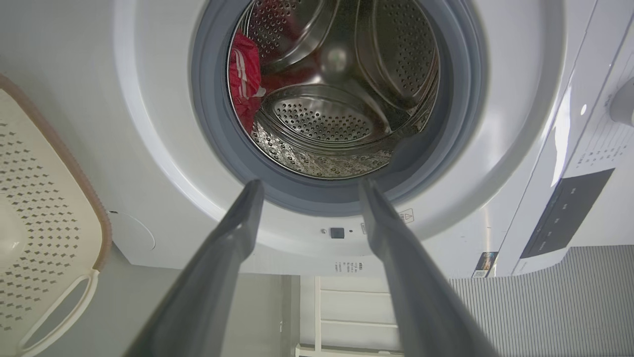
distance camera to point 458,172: 12.3 inches.
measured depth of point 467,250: 14.2 inches.
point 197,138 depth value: 13.1 inches.
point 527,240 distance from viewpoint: 13.7 inches.
